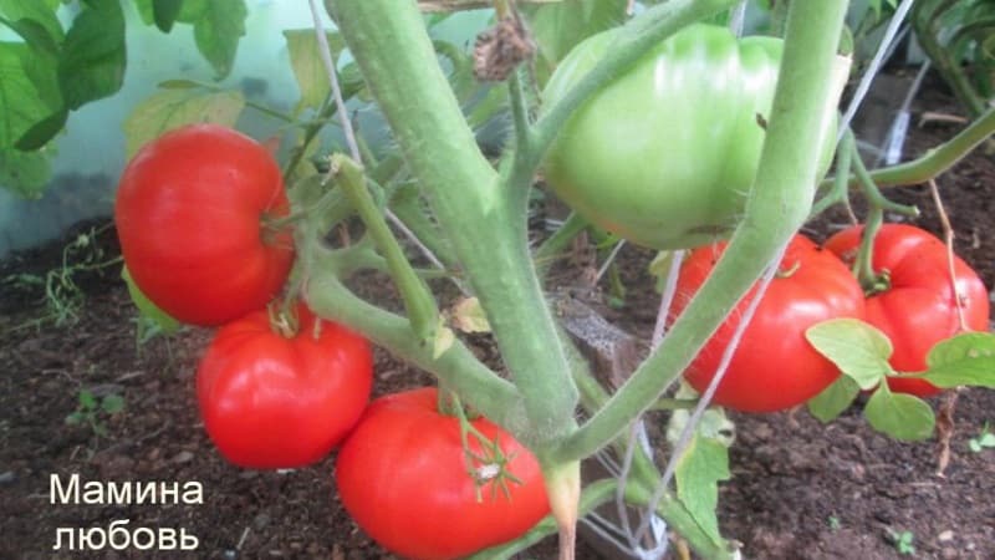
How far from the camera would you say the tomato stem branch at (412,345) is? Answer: 23.6 inches
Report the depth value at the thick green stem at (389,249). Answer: 21.7 inches
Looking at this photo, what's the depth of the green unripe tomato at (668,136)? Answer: 20.2 inches
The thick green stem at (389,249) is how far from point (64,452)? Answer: 19.1 inches
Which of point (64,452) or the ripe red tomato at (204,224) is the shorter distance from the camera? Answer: the ripe red tomato at (204,224)
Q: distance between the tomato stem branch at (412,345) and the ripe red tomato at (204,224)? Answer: 5.7 inches
